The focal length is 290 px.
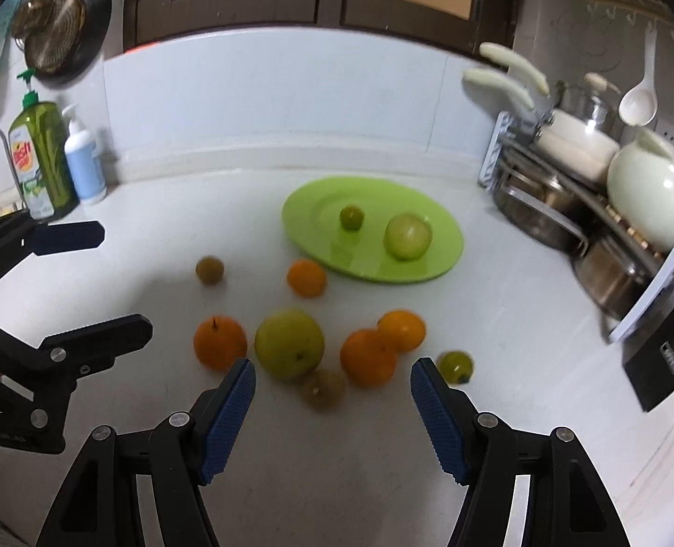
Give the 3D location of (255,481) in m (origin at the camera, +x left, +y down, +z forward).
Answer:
(0.050, 0.129, 0.141)

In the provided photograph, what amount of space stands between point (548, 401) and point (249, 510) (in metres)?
0.257

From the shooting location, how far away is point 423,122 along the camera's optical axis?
0.449 meters

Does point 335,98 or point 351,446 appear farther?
point 335,98

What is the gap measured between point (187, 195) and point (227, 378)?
377mm

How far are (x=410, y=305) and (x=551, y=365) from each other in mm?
166

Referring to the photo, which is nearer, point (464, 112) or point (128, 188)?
point (128, 188)

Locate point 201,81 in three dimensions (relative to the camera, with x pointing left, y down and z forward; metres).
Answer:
(0.213, -0.307, 0.349)

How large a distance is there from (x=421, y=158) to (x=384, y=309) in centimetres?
34.8

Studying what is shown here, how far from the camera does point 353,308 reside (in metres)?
0.256

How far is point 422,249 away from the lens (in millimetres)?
284

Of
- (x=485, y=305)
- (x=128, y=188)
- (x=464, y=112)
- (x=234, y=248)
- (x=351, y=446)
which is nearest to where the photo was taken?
(x=351, y=446)

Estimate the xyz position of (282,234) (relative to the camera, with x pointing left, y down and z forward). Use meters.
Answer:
(0.062, -0.044, 0.327)

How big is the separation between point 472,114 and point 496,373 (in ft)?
1.505

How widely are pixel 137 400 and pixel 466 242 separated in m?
0.402

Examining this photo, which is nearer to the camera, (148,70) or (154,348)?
(154,348)

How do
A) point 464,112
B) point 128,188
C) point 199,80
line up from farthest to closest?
point 464,112, point 128,188, point 199,80

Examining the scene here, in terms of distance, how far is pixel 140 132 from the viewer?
37.8cm

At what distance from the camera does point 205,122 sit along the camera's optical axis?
39.8cm

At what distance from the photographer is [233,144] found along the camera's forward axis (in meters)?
0.430

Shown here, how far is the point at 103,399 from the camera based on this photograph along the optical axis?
0.156 meters

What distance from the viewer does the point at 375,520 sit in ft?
0.419

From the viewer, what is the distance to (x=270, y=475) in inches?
5.72
